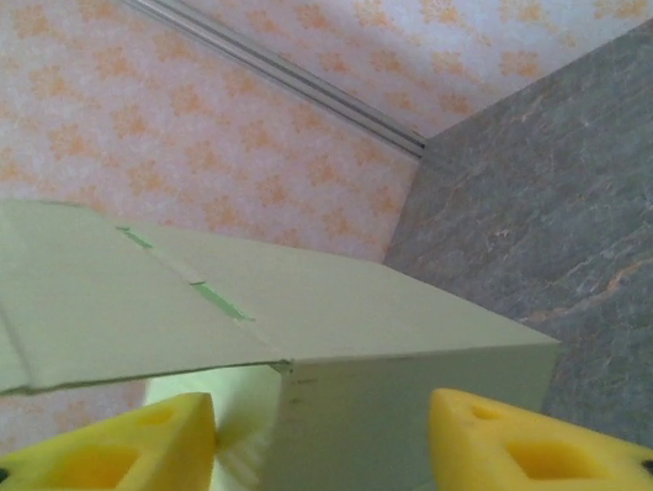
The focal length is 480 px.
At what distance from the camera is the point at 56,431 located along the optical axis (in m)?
0.624

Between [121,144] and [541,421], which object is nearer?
[541,421]

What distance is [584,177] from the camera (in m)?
0.461

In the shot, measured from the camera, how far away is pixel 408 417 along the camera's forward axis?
0.115m

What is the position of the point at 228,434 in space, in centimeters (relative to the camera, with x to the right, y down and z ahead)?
(-1.9, 3.7, 9.4)

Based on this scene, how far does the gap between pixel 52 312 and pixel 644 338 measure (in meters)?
0.380

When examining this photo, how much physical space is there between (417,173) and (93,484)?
2.657 ft

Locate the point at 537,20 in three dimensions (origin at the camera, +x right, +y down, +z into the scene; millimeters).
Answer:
(231, -246, 520)

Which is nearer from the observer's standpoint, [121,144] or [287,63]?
[121,144]

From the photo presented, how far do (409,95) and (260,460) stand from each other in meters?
0.737

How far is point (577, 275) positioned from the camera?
1.376 feet

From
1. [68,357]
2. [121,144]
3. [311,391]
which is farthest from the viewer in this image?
[121,144]

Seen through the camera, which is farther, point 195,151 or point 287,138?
point 287,138

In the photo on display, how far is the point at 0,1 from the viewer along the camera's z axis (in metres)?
0.680

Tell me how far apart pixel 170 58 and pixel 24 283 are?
0.764 m

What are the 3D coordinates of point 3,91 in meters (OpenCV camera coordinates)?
(-0.466, -0.221, 0.672)

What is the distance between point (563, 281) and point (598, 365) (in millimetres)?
88

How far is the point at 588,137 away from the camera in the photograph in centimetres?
47.8

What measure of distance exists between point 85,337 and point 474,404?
6.4 centimetres

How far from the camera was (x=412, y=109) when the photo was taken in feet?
2.588

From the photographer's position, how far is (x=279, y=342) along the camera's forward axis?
91mm

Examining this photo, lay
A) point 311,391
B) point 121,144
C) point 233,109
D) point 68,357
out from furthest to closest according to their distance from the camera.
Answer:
1. point 233,109
2. point 121,144
3. point 311,391
4. point 68,357

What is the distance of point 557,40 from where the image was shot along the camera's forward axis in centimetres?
53.5
